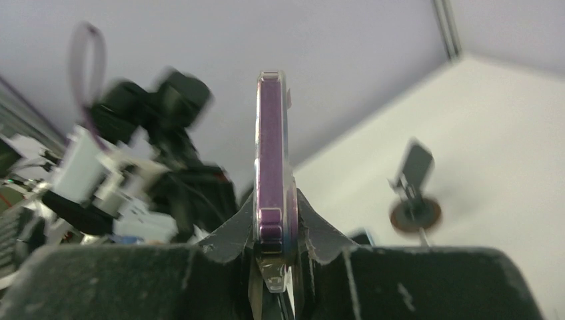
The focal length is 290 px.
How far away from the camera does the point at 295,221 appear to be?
0.091 meters

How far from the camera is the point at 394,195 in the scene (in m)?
0.602

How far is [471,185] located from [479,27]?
442 mm

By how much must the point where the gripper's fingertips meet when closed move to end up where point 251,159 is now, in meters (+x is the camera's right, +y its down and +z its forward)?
(-0.090, -0.023, 0.743)

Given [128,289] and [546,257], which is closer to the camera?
[128,289]

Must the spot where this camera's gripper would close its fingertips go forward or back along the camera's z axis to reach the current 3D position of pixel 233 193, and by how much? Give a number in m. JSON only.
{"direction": "forward", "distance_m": 0.264}

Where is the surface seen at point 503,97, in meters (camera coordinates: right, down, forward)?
(0.477, -0.136, 0.613)

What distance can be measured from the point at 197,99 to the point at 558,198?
0.549m

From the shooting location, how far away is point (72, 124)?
0.730 meters

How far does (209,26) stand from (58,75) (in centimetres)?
37.0

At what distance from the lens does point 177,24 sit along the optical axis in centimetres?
66.7

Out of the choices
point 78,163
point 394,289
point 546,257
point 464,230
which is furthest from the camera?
point 464,230

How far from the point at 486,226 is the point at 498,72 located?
415 mm

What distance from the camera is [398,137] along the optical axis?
70.8cm

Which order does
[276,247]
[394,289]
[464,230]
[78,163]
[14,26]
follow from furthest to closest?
1. [14,26]
2. [464,230]
3. [78,163]
4. [276,247]
5. [394,289]

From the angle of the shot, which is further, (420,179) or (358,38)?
(358,38)

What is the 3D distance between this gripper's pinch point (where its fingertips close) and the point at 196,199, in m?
0.238

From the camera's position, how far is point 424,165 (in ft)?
1.513

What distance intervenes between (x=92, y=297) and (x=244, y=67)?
30.19 inches

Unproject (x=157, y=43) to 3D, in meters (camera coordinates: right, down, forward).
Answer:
(-0.293, -0.278, 0.679)

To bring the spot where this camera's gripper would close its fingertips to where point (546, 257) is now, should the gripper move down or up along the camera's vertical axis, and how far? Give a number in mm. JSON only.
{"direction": "down", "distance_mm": 116}

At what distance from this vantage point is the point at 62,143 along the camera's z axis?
2.375ft

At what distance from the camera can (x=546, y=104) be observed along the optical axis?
548 mm

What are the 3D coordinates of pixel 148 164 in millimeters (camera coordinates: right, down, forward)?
(-155, 4, 337)

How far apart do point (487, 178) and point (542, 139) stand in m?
0.117

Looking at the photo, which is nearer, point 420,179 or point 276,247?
point 276,247

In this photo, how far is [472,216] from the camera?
0.485 m
